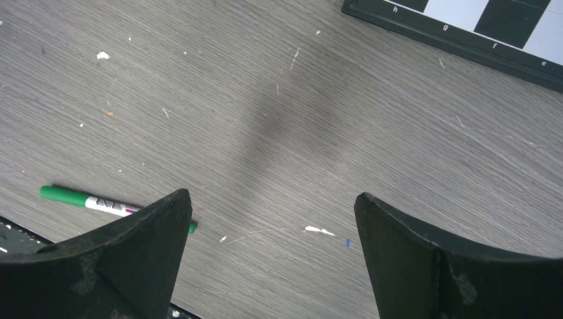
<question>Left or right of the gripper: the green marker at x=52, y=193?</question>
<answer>Left.</answer>
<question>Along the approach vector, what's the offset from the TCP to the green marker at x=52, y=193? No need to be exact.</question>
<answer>6 centimetres.</answer>
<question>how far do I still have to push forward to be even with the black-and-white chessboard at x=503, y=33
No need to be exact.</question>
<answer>10 centimetres.</answer>
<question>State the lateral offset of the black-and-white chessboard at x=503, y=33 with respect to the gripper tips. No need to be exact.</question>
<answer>15 centimetres right.</answer>
